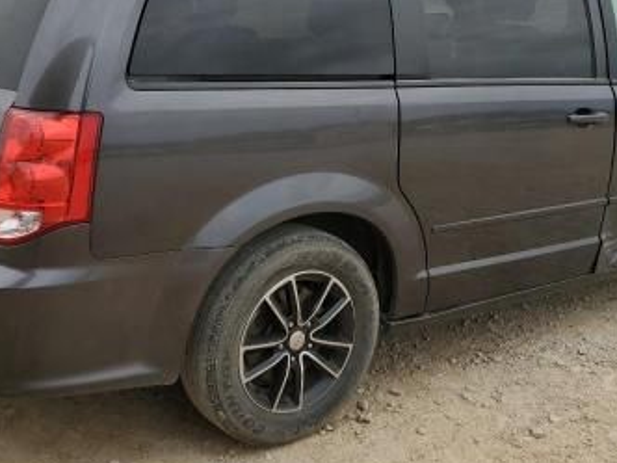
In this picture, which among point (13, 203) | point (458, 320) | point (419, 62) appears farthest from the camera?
point (458, 320)

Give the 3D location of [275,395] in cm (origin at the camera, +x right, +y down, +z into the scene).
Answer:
(-11, 55, 323)

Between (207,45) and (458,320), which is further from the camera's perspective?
(458,320)

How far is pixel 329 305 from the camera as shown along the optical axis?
329cm

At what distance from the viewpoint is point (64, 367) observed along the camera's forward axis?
276 cm

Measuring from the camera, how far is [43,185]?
2.59 m

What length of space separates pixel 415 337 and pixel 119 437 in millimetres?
1466

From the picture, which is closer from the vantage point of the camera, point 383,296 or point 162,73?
point 162,73

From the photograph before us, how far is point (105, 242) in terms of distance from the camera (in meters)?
2.69

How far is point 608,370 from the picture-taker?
3.93 metres

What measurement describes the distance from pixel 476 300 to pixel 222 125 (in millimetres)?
1399

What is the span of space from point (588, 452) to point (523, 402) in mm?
384

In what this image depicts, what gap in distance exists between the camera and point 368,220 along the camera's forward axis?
3224mm

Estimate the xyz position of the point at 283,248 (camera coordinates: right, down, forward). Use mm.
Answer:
(-81, 53, 3056)

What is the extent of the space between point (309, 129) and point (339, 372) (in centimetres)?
89

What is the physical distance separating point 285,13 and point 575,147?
1426mm

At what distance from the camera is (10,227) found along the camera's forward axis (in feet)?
8.61

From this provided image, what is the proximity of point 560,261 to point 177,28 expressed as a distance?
1977mm

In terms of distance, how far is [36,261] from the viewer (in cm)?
263

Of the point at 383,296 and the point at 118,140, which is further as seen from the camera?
the point at 383,296

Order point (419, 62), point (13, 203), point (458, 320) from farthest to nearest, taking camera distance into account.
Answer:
point (458, 320) → point (419, 62) → point (13, 203)

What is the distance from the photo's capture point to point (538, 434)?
341cm

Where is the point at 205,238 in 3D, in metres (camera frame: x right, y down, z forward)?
(-0.31, 0.02, 2.85)
